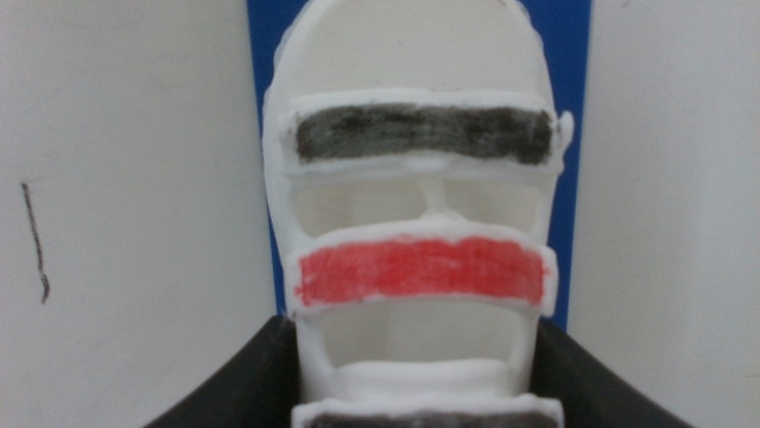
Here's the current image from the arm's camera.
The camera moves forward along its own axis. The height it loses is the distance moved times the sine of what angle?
Roughly 75 degrees
